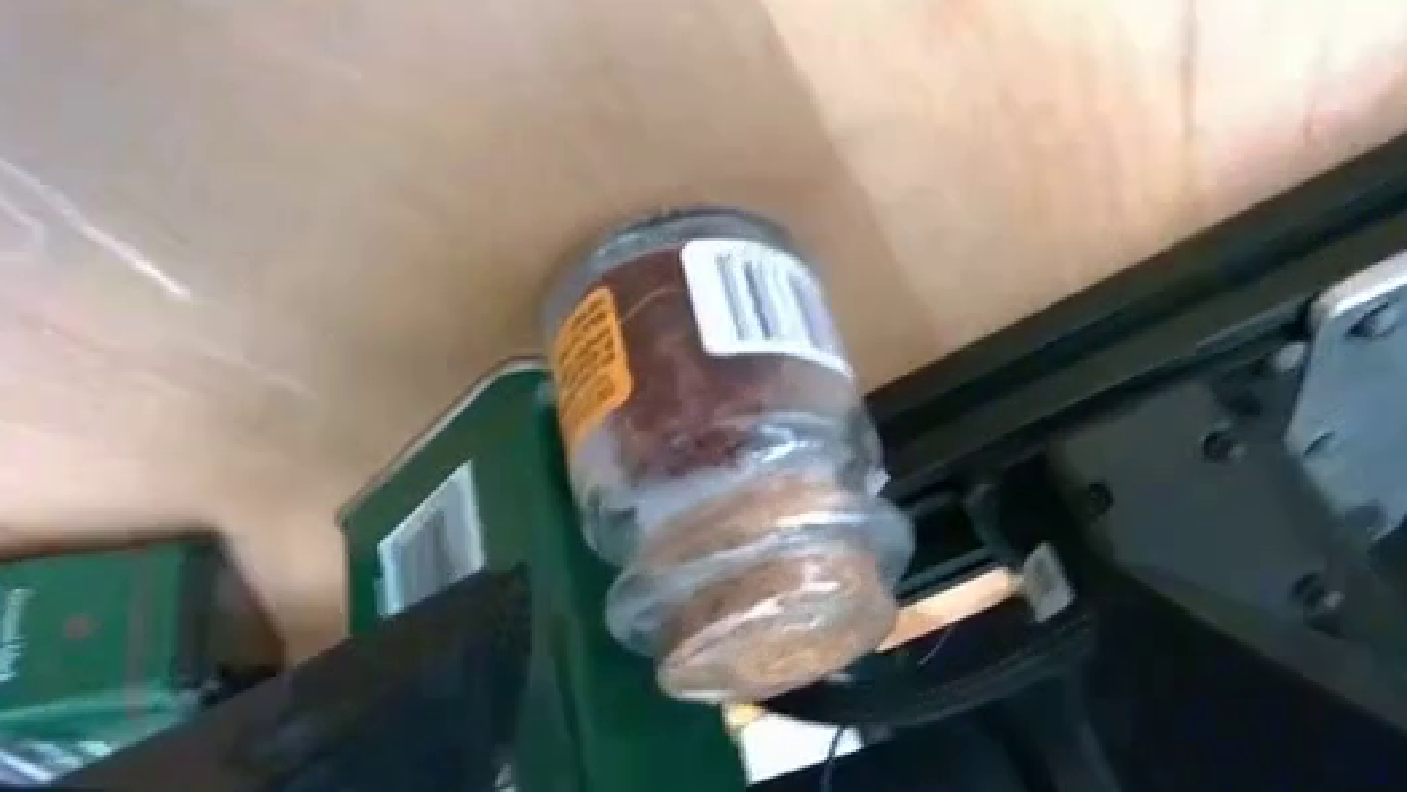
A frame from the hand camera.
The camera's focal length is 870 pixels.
<question>Given the location of the green packets near x=600, y=734, what camera-frame translation (left/right, up/down, forward/back) would bring the brown jar near x=723, y=453 to it? In centimetres, please.</question>
<answer>left: 1.6 cm, down: 3.6 cm and forward: 0.7 cm</answer>
<question>With the gripper fingers opening to 9 cm, is the brown jar narrow enough to fit between them? Write 1 for yes and 0 for no.</question>
<answer>1</answer>
